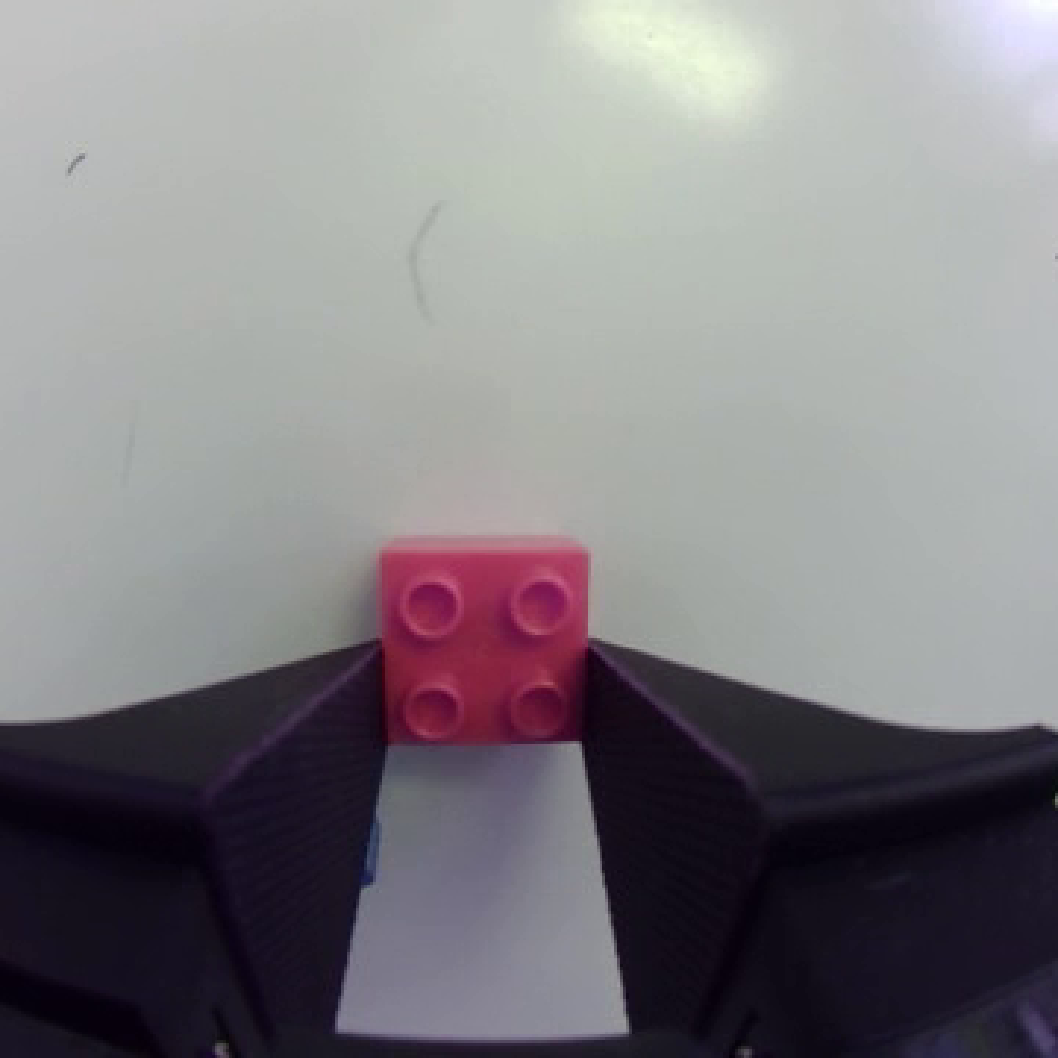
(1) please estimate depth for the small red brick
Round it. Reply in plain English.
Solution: The distance from the camera to the small red brick is 10 centimetres.
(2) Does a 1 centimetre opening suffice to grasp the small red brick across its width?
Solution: No
